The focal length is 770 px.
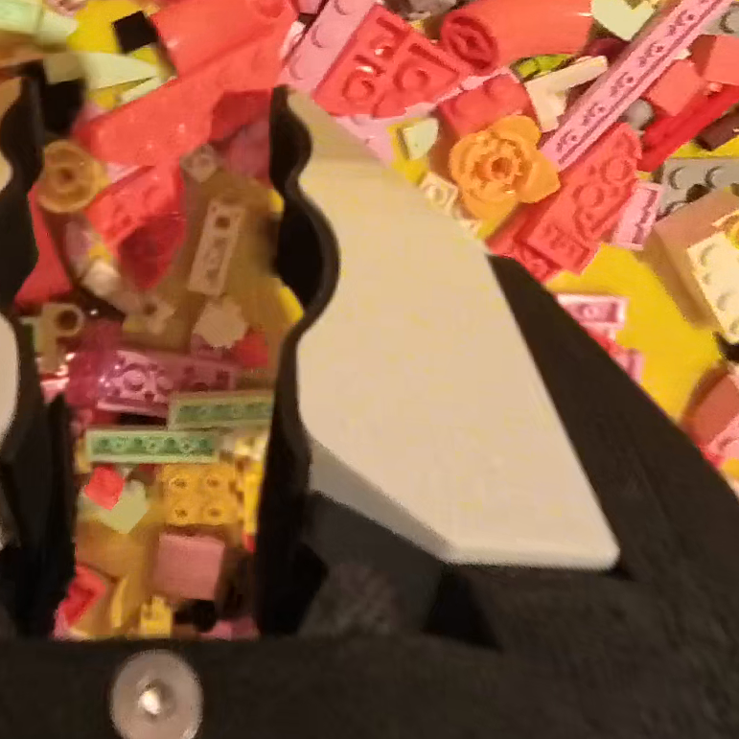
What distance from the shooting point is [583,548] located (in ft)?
0.248

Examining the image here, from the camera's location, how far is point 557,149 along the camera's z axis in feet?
0.597

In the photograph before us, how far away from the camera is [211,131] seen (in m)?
0.156

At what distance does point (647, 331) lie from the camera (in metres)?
0.211
